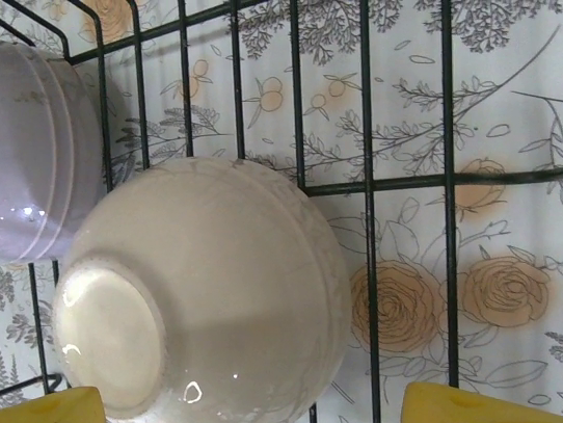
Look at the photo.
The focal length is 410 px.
Query: Which way should the camera turn, left or right, for the dish rack at pixel (449,179) to still be visible after whatever is at the centre of the current view has left the frame? Format: JSON
Result: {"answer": "right"}
Query: Would you need to subtract from the dish rack at pixel (449,179)'s x-coordinate to reach the centre's x? Format: JSON
Result: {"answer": "yes"}
